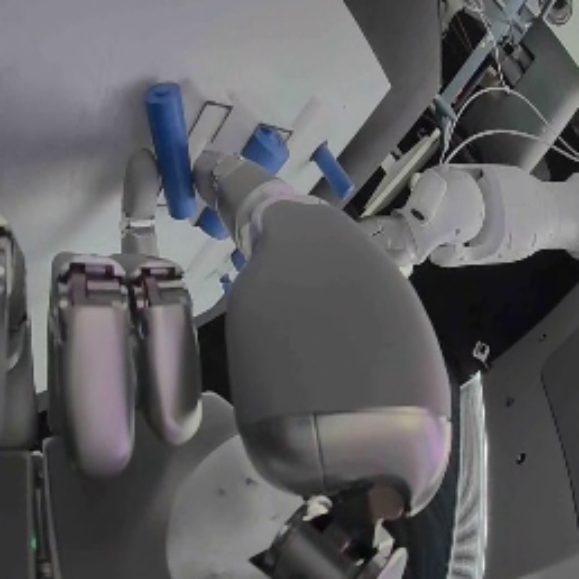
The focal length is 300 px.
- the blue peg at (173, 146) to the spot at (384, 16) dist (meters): 0.193
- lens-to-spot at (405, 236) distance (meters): 0.415
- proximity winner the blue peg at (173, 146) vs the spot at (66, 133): spot at (66, 133)
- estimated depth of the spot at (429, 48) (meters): 0.332
